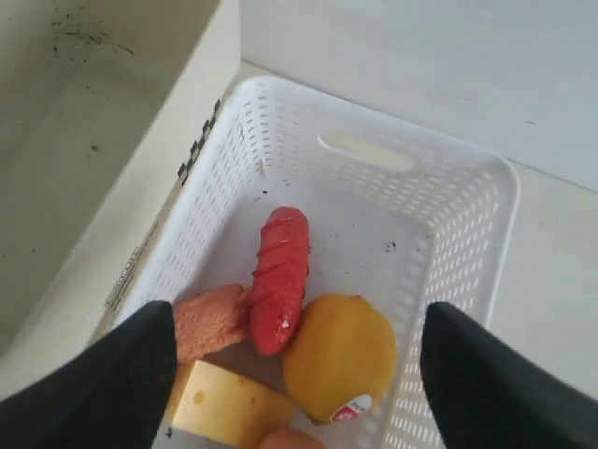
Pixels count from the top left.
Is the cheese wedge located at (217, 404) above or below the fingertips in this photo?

In the photo, the cheese wedge located at (217, 404) is below the fingertips.

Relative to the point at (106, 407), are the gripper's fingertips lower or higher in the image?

In the image, the gripper's fingertips appear higher than the point at (106, 407).

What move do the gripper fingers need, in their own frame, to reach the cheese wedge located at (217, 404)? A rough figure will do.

Travel 0.04 meters left, 0.10 meters down and 0.08 meters forward.

